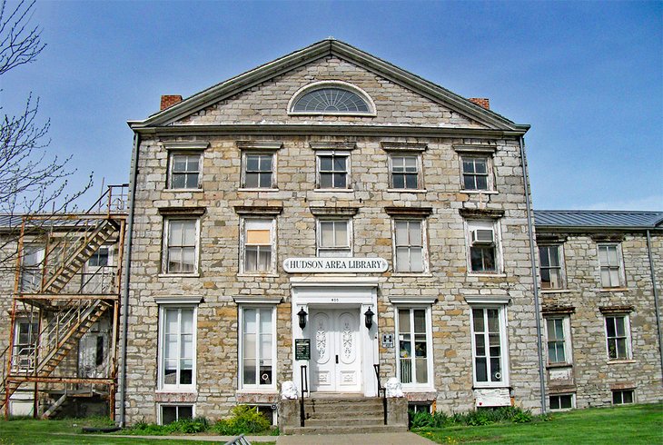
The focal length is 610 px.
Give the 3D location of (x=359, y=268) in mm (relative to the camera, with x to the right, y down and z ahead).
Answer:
(807, 1336, 17625)

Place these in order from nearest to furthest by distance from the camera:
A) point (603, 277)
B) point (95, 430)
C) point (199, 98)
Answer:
1. point (95, 430)
2. point (199, 98)
3. point (603, 277)

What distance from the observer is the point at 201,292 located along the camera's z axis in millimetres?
17359

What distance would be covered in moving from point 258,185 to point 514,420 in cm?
990

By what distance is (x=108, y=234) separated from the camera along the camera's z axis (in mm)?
19422

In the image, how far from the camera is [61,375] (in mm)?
20484

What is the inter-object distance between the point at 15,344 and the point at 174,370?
25.6ft

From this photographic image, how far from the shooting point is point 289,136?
18469 millimetres

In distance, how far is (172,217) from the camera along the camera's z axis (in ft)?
58.6

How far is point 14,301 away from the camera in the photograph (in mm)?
19406

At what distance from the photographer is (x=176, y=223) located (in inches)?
707

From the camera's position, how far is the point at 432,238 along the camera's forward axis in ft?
59.4

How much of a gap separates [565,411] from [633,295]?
5.38 metres

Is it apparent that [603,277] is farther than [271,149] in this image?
Yes

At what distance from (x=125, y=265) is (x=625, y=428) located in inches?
542

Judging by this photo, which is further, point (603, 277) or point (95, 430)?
point (603, 277)

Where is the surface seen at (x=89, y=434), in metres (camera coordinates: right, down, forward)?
(-6.07, 5.31, 15.16)

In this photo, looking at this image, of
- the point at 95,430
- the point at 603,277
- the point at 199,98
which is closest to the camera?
the point at 95,430

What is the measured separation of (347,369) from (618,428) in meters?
7.04

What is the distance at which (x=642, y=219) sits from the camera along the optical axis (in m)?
23.4

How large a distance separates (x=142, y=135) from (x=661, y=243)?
1867cm

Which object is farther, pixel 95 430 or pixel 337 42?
pixel 337 42

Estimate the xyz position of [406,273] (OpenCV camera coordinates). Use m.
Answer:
(2.20, 1.51, 17.78)
